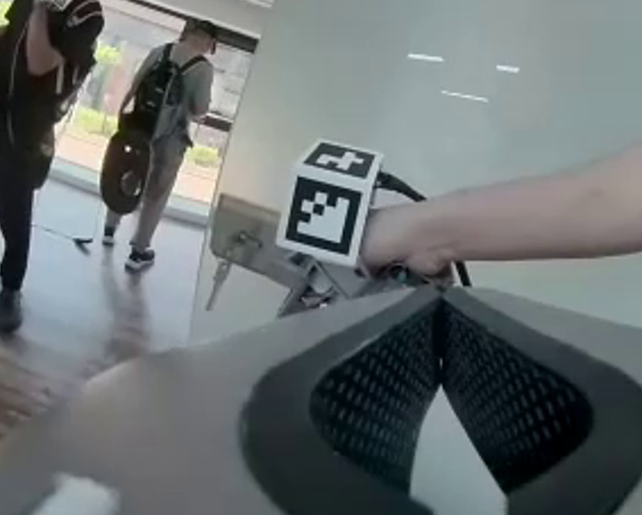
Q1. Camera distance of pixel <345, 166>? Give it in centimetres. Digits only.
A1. 28.0

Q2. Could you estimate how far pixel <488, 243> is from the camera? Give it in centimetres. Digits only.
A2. 26.8

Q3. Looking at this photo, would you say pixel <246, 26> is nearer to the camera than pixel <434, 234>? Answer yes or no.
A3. No.

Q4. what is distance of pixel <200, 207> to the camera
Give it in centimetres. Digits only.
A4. 347.0

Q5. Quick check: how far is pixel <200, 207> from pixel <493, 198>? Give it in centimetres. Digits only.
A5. 349.2

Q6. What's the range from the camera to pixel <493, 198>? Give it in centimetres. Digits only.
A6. 25.3

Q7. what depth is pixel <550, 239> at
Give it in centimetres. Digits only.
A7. 24.6

